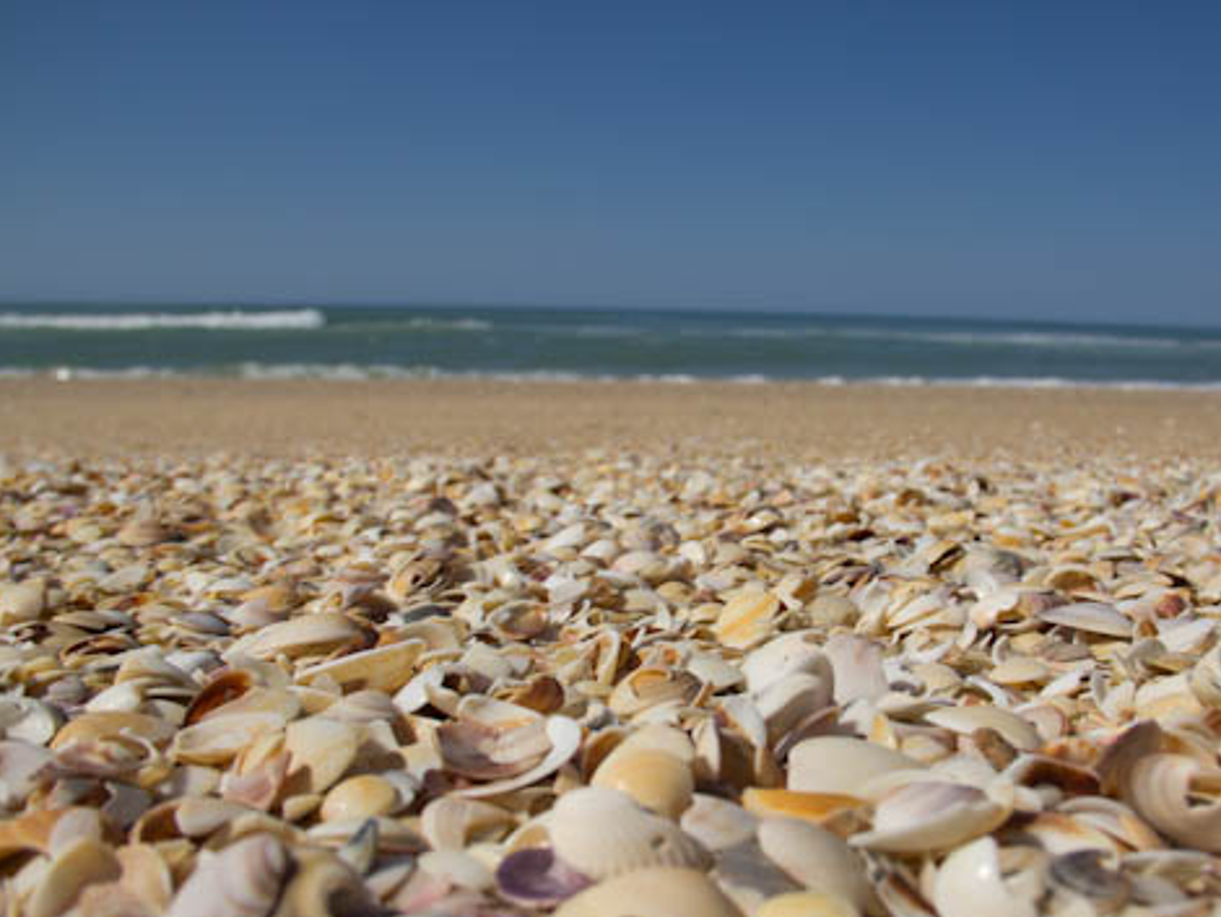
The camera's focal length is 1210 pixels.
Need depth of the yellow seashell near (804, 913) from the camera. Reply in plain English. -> The distance from the camera to the yellow seashell near (804, 913) comes out to 23.1 cm.
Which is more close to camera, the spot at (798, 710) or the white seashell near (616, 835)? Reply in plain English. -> Out of the spot at (798, 710) and the white seashell near (616, 835), closest to the camera is the white seashell near (616, 835).
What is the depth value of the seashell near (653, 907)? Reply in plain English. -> The seashell near (653, 907) sits 22.8 cm from the camera.
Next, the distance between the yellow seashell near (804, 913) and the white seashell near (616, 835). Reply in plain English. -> Measured point to point, the yellow seashell near (804, 913) and the white seashell near (616, 835) are 4.4 cm apart.
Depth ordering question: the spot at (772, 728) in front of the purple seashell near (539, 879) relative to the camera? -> no
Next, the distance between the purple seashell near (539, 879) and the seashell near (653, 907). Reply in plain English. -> The estimated distance from the seashell near (653, 907) to the purple seashell near (539, 879) is 3.1 cm.
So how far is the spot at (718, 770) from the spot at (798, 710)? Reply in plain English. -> The distance from the spot at (718, 770) to the spot at (798, 710) is 3.1 cm.
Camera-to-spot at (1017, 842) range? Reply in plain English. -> Along the camera's viewing axis, the spot at (1017, 842) is 25.4 cm out.
